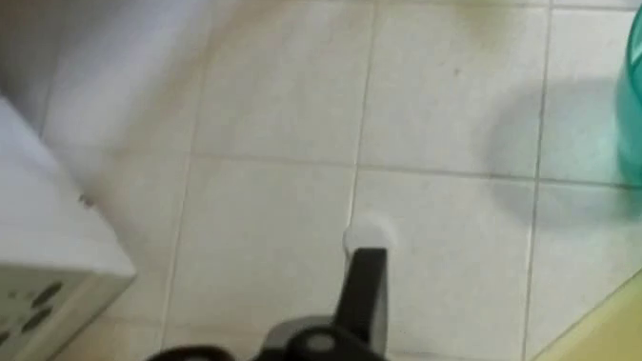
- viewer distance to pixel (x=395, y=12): 441 millimeters.
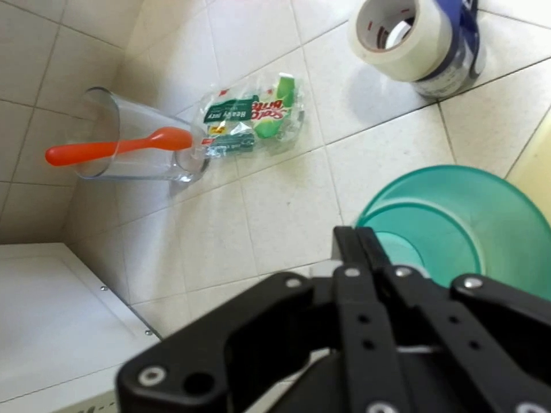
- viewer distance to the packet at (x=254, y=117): 432 millimeters.
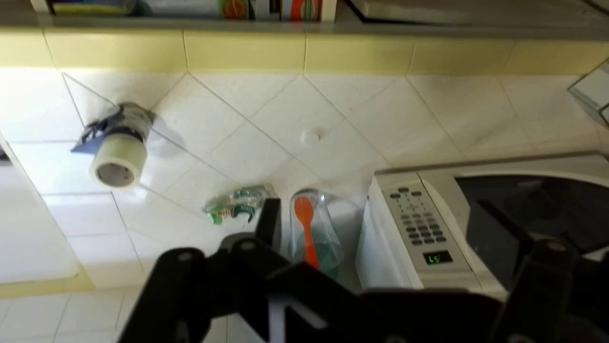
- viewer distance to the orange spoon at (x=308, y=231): 608 millimeters.
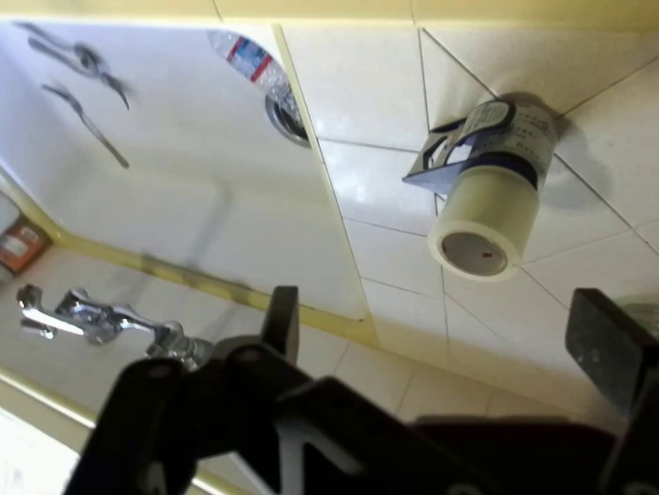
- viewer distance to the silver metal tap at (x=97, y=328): 835 millimeters.
